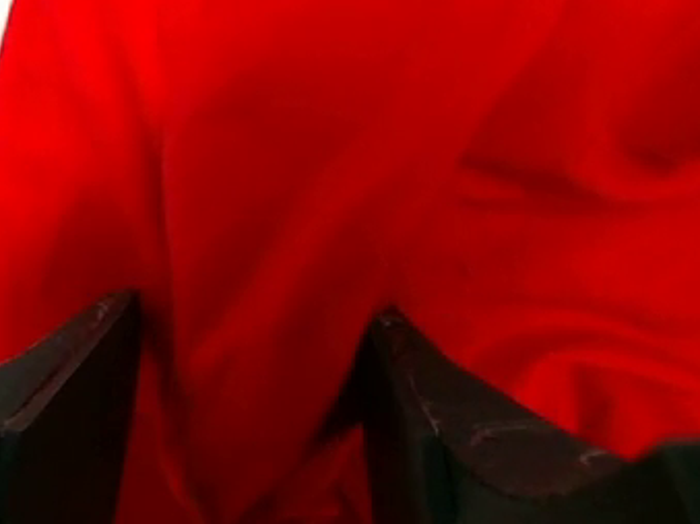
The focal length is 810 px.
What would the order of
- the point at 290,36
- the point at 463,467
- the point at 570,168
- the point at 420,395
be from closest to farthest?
the point at 463,467 → the point at 420,395 → the point at 290,36 → the point at 570,168

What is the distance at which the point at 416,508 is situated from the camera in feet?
0.289

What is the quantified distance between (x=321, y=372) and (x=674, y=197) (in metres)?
0.079

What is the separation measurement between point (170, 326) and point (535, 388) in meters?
0.072

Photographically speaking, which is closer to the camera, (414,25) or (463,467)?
(463,467)

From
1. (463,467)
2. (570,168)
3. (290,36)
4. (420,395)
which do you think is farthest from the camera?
(570,168)

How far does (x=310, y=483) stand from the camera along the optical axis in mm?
148

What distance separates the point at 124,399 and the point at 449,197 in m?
0.070

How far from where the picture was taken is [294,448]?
0.141 meters

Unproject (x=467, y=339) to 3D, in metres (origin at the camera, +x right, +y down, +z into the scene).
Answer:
(0.022, 0.015, 0.160)

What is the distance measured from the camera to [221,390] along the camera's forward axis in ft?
0.446

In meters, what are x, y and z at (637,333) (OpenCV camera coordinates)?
(0.056, 0.014, 0.166)

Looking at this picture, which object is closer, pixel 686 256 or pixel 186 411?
pixel 186 411

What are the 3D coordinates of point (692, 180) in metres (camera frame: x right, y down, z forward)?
(0.066, -0.016, 0.162)

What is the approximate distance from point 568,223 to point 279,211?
61mm

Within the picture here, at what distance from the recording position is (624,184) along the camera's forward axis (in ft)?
0.521

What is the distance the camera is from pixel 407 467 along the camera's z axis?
0.092 metres

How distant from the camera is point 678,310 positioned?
0.166 meters

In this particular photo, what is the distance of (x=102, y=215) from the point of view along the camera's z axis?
14.2 centimetres

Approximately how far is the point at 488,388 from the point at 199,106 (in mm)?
66

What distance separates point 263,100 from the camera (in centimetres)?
13.2

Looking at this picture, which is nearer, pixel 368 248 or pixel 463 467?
pixel 463 467

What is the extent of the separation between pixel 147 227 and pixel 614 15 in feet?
0.309
